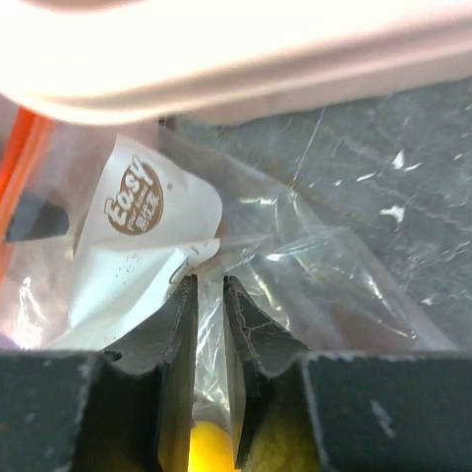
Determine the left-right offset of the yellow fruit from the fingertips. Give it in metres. Something like 0.003 m to the left.
